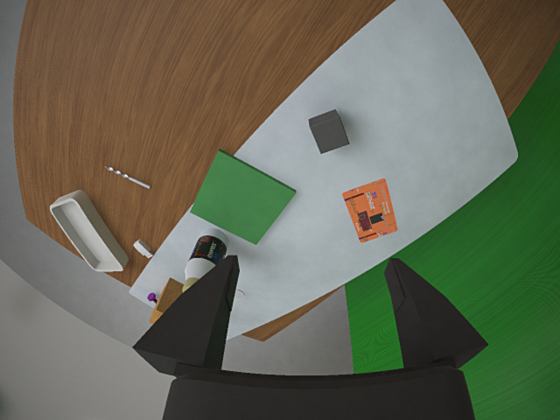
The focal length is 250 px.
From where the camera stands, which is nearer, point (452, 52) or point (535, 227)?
point (452, 52)

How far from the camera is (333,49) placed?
194mm

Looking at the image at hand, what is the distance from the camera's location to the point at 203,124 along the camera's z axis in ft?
0.806

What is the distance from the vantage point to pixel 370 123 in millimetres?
233

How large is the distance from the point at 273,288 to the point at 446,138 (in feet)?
1.085

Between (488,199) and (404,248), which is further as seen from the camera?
(404,248)

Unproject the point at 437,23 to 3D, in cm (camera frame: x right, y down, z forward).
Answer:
(15.1, -18.0, 16.1)

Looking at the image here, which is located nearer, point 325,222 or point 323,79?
point 323,79

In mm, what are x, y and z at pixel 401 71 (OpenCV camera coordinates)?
(117, -133, 197)

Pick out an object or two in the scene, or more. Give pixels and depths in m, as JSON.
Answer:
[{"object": "plug", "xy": [143, 248], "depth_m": 0.356}, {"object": "tile", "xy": [241, 198], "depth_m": 0.290}, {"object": "card", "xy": [371, 210], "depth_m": 0.293}, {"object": "coin", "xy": [239, 294], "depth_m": 0.412}, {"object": "tray", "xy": [86, 234], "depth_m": 0.361}, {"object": "bottle", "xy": [206, 255], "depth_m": 0.289}]

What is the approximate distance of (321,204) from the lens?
294mm

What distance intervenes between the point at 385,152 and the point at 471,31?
17.2 cm

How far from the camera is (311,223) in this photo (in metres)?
0.312

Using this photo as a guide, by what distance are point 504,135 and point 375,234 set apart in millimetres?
221

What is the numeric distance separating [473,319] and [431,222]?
0.293 meters

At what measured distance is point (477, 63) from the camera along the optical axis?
0.174m

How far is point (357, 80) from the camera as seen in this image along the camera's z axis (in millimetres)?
209

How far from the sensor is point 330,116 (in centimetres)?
21.3
